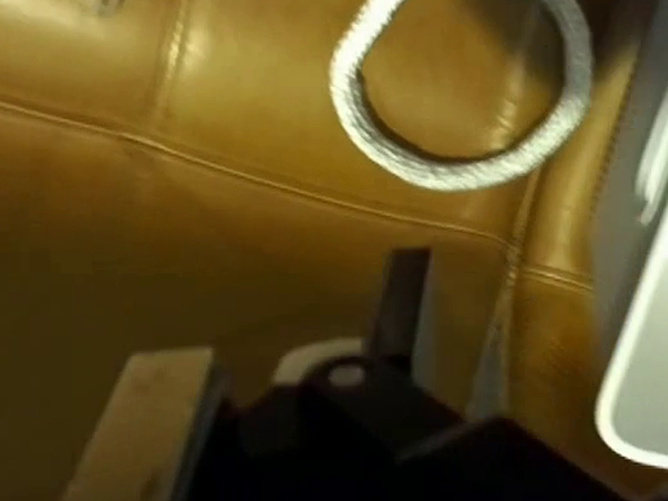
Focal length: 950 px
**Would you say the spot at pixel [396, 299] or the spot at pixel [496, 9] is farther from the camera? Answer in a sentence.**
The spot at pixel [496, 9], it's more distant.

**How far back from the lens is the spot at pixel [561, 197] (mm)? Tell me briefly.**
Depth: 504 mm.

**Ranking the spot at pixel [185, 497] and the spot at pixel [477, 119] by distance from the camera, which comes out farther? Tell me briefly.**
the spot at pixel [477, 119]

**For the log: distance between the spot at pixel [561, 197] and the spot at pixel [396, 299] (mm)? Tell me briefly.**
approx 387 mm

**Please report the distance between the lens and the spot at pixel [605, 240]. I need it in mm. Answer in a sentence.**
I'd say 451 mm.

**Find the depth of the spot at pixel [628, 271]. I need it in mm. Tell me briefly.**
Roughly 384 mm from the viewpoint.

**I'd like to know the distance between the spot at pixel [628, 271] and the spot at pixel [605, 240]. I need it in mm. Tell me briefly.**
Close to 69 mm.

